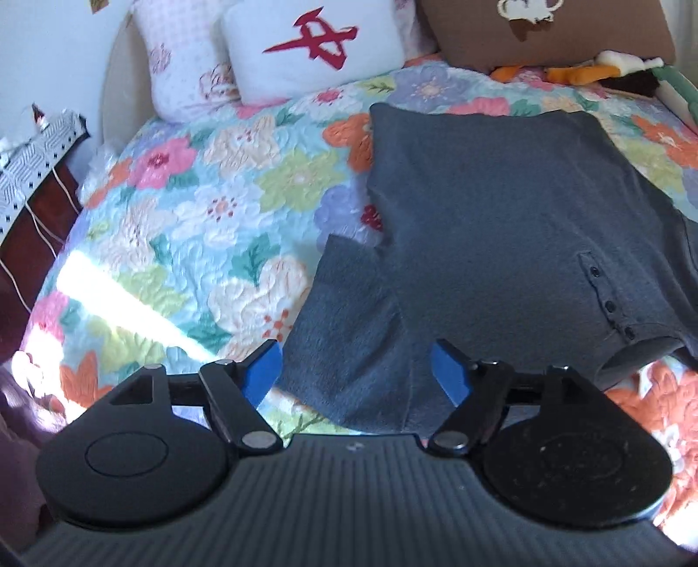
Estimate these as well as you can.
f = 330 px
The point at (549, 306) closer than 110 millimetres to the lens? -> no
What's the depth of the point at (405, 493) in this frame in mm? Roughly is fine. Leave out the unit. -> 46
How far is the point at (412, 478) away from the point at (351, 354) in mm? Roughly is fine. Leave out the unit. -> 204
More than 200 millimetres between the camera and the point at (144, 411)? -> no
How much distance separates the camera from the point at (412, 478) in mm? Roughly is fine. Leave out the unit. -> 50
